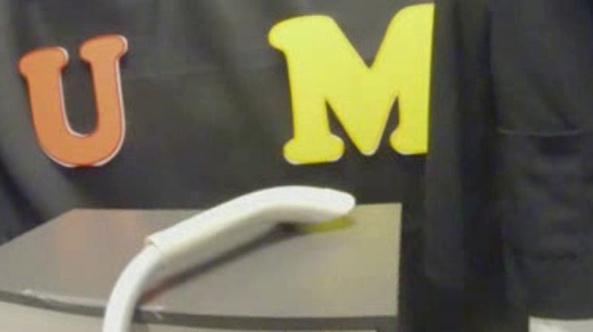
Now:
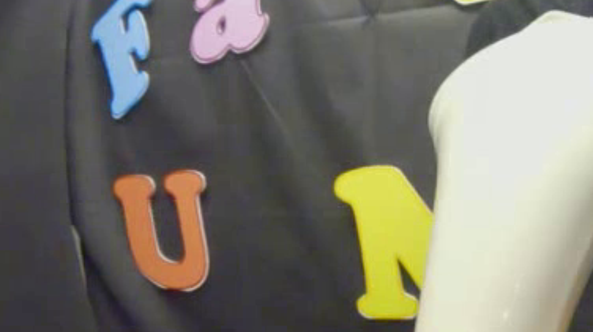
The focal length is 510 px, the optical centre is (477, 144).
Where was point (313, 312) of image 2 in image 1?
[234, 167]
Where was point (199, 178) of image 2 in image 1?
[120, 42]
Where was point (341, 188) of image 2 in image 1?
[275, 36]
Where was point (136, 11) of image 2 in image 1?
out of view
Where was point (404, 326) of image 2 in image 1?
[331, 166]
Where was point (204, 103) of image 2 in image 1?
out of view
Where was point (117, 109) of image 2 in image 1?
out of view
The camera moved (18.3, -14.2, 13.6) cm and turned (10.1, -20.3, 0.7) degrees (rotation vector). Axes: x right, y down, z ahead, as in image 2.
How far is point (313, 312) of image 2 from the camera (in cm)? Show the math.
Same point in image 1: (234, 167)
Lens distortion: too large to triangulate
Depth by eye ≈ 89.7 cm
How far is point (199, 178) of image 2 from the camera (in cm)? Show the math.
Same point in image 1: (120, 42)
Lens distortion: too large to triangulate
Depth by eye ≈ 94.9 cm
